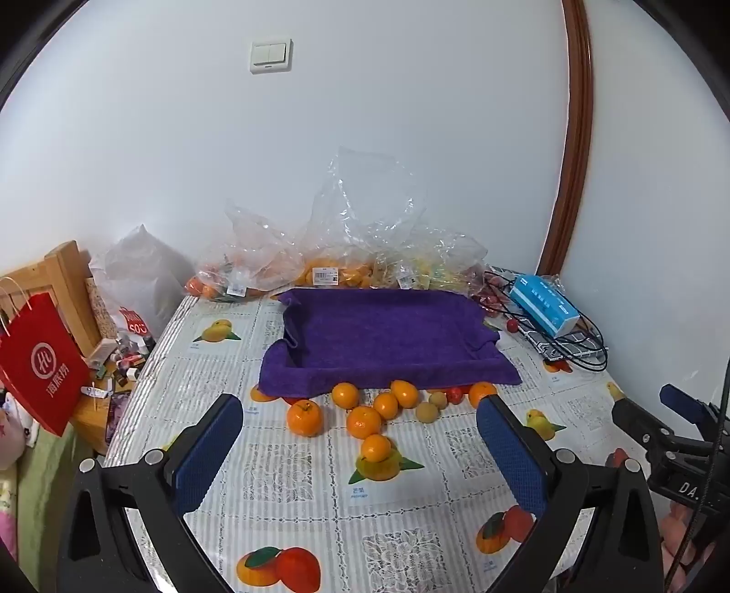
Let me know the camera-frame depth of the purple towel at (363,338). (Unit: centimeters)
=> The purple towel at (363,338) sits about 46.2 centimeters away.
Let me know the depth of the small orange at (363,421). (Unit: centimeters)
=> The small orange at (363,421) sits about 30.5 centimeters away.
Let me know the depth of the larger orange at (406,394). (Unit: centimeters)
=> The larger orange at (406,394) sits about 34.9 centimeters away.
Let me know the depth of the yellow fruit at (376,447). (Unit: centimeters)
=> The yellow fruit at (376,447) sits about 28.2 centimeters away.
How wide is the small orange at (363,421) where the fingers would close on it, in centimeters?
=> My estimate is 4.1 centimeters.
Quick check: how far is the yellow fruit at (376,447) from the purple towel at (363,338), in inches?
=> ~8.3 inches
